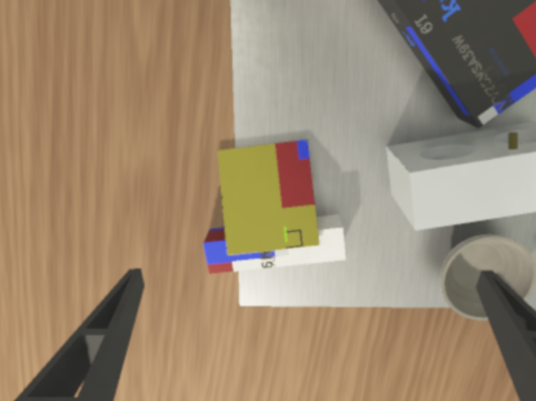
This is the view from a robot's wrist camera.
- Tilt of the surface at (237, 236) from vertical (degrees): 65
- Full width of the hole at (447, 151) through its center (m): 0.04
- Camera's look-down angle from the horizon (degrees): 71
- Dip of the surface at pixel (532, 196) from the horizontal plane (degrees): 0
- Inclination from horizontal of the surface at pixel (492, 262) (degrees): 0
